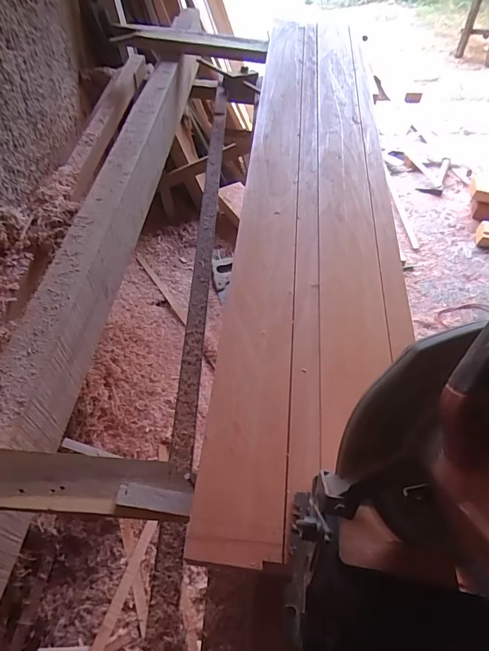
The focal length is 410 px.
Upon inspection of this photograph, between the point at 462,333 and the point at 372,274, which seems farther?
the point at 372,274

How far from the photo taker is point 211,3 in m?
1.61

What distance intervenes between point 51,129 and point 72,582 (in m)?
1.05

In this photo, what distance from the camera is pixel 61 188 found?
804mm

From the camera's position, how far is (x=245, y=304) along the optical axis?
0.48 metres

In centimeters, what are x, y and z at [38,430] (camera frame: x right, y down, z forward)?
(-26.2, 13.3, 52.3)

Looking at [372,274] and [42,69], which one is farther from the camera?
[42,69]

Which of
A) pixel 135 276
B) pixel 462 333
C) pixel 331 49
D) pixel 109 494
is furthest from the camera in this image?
pixel 135 276

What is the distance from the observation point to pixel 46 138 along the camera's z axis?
3.423 feet

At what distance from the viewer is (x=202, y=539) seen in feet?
1.11

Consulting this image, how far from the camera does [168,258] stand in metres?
1.57

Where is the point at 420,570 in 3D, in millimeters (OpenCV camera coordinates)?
(143, 200, 334)

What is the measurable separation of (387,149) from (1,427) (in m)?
2.18

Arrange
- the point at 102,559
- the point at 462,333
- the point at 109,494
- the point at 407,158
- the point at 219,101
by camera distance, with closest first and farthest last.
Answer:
the point at 462,333 → the point at 109,494 → the point at 102,559 → the point at 219,101 → the point at 407,158

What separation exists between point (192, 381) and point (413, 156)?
78.92 inches

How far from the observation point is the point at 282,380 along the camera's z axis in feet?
1.40

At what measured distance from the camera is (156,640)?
423 mm

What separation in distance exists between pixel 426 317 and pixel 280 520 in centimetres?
130.8

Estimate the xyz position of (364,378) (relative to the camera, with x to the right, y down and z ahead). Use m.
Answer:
(0.128, 0.056, 0.436)

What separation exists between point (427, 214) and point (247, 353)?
171.8 cm

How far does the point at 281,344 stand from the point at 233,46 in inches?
36.48

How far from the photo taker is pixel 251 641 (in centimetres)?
43.8

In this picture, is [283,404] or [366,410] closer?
[366,410]
